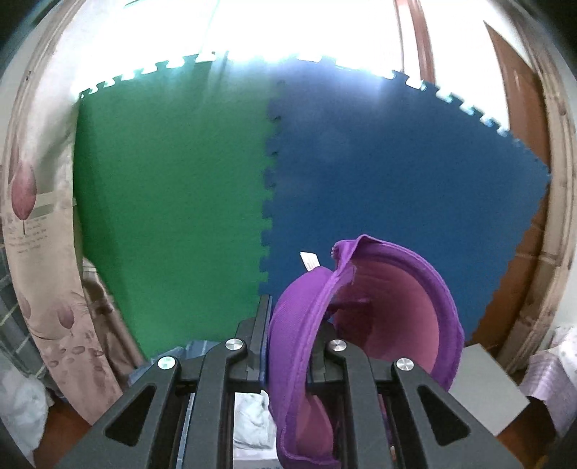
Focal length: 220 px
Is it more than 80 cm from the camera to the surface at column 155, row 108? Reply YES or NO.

NO

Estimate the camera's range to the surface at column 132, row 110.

39 cm

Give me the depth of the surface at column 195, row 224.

53 cm

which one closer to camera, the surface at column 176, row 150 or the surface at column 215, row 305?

the surface at column 176, row 150

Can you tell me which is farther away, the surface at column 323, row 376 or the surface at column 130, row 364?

the surface at column 130, row 364

